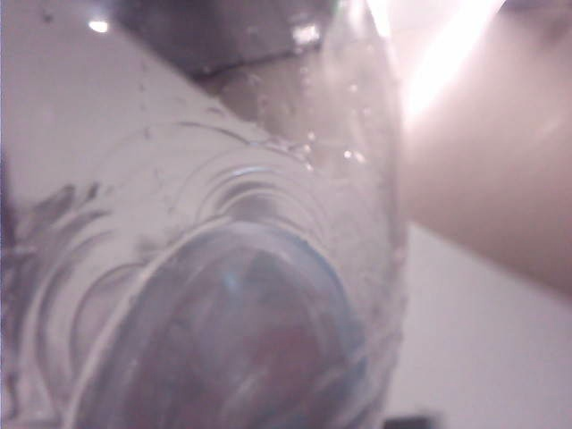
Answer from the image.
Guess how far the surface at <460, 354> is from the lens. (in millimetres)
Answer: 272 mm
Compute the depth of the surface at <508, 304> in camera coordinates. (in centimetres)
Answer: 31.8 cm
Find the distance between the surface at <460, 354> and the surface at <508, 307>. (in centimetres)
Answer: 7.4 cm
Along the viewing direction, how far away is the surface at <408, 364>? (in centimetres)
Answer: 25.5 cm
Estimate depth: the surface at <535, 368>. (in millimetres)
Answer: 284 mm
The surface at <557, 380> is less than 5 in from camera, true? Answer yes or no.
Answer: no
